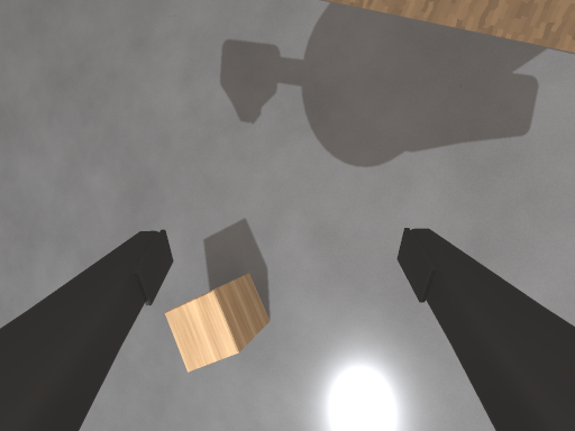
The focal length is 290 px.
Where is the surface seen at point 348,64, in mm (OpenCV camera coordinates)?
(35, -87, 168)

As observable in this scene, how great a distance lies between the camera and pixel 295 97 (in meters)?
0.177

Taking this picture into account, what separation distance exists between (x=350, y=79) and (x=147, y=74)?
0.467ft

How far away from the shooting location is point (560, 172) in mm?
141

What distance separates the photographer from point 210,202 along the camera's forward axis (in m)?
0.194

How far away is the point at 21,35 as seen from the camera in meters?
0.243

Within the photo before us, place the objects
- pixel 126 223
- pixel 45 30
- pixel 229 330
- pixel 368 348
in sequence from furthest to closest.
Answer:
1. pixel 45 30
2. pixel 126 223
3. pixel 368 348
4. pixel 229 330

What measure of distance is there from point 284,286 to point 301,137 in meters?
0.091

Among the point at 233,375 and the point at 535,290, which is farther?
the point at 233,375

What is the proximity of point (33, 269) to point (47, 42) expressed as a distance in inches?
7.25

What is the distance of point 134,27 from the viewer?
21.1 centimetres

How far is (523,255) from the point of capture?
0.475 ft

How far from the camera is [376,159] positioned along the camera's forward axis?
164mm

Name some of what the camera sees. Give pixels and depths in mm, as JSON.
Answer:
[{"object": "block", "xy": [217, 322], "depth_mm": 143}]

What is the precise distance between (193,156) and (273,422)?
0.177 metres

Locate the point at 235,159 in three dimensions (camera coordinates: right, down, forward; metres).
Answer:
(-0.034, -0.036, 0.189)

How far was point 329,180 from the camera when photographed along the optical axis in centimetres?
17.2

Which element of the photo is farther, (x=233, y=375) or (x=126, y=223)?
(x=126, y=223)
